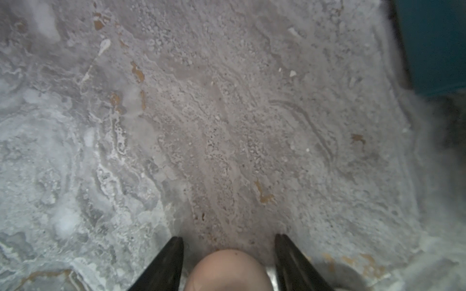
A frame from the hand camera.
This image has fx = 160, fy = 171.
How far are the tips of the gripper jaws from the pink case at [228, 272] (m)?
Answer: 0.017m
